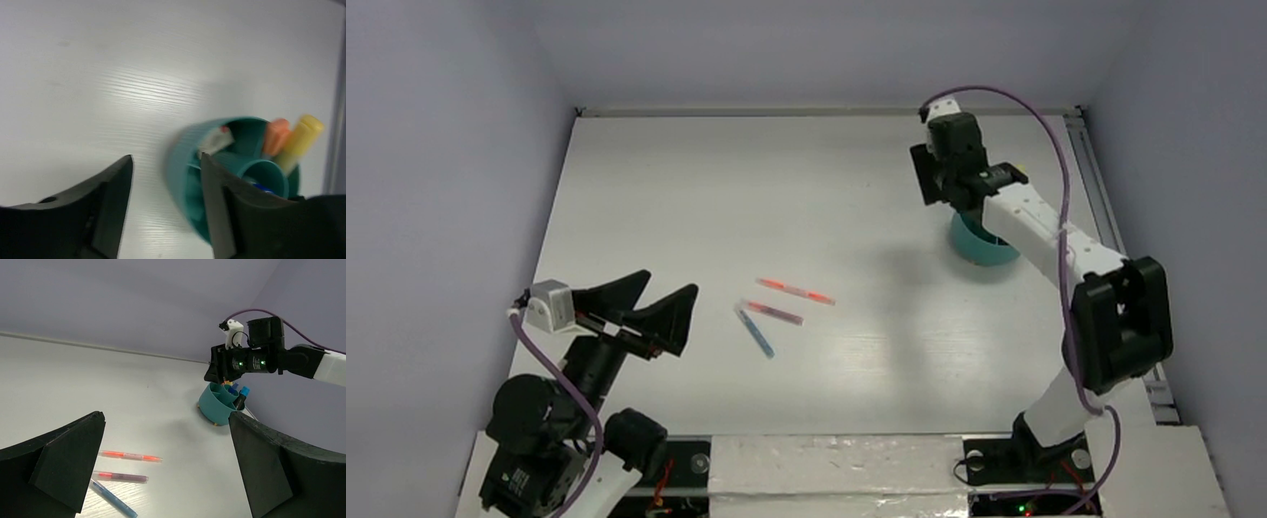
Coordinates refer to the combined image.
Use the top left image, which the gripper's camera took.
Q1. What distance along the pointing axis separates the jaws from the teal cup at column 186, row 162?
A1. About 3.1 cm.

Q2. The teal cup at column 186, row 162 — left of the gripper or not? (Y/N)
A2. N

